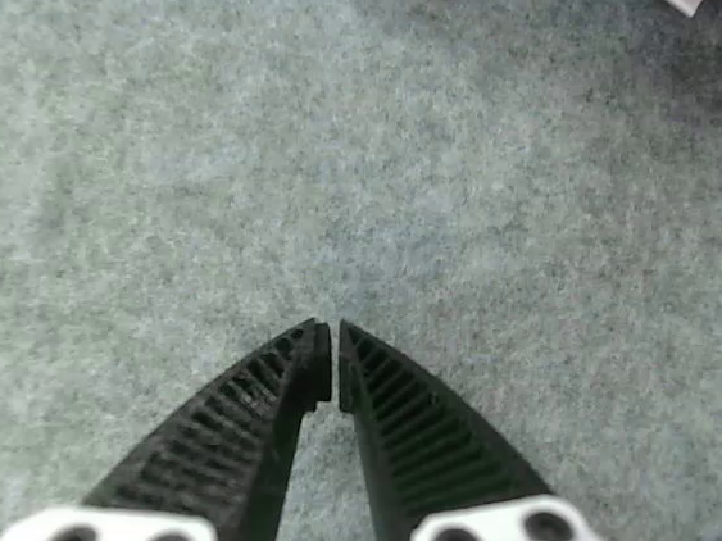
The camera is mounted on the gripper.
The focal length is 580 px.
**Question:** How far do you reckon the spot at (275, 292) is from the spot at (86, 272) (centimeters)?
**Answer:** 4.2 cm

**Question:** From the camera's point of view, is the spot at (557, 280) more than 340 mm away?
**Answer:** Nope

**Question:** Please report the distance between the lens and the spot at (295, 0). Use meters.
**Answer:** 0.138 m

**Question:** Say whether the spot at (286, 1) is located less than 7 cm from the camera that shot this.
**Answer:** Nope

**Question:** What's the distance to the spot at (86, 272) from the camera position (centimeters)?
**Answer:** 13.3 cm

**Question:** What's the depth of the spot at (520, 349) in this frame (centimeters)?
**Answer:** 13.7 cm

